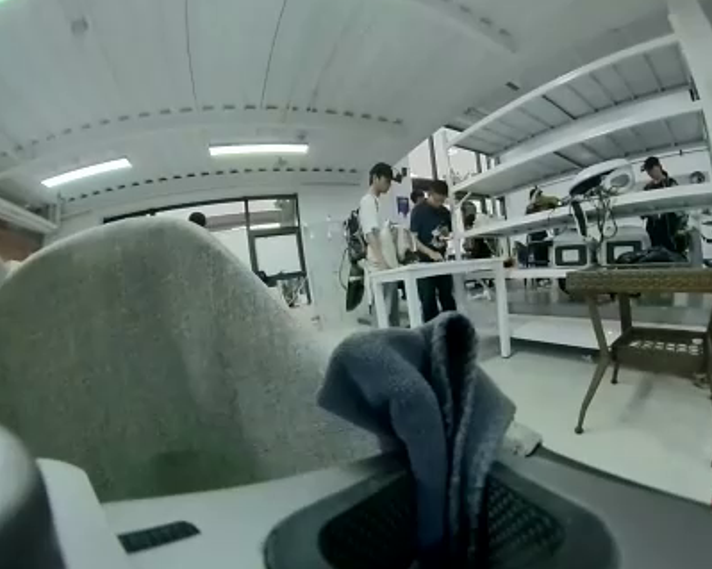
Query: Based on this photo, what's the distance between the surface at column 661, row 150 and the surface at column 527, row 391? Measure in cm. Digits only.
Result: 185.4
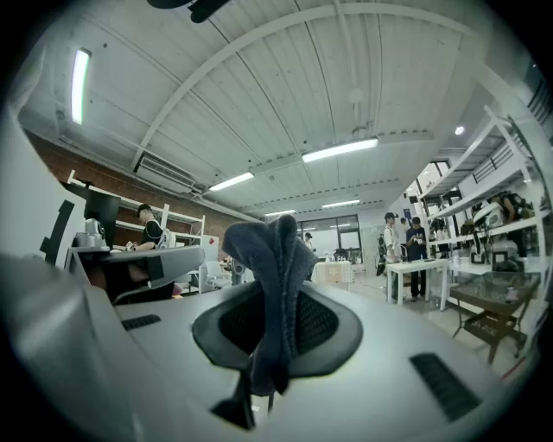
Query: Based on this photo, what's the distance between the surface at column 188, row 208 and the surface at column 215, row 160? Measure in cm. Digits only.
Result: 185.3
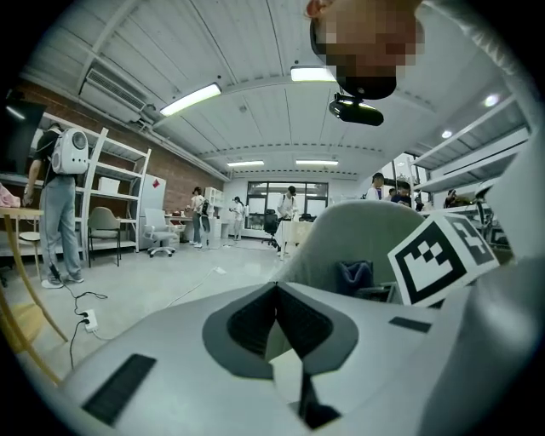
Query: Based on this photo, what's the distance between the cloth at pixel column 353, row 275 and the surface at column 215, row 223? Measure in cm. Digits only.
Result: 473.8
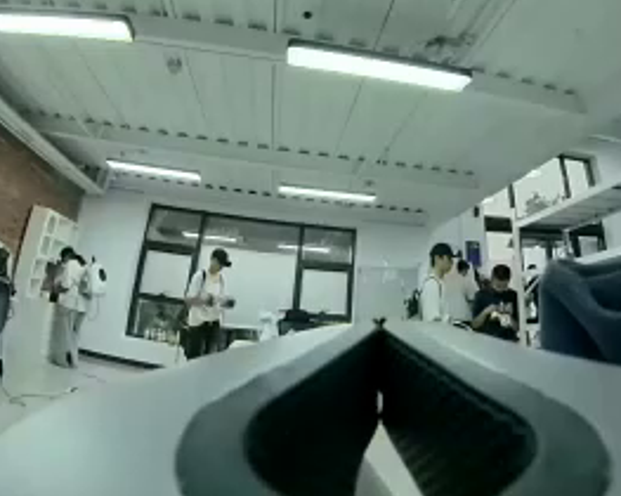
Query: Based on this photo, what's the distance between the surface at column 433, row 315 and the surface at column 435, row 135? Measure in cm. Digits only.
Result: 187.7
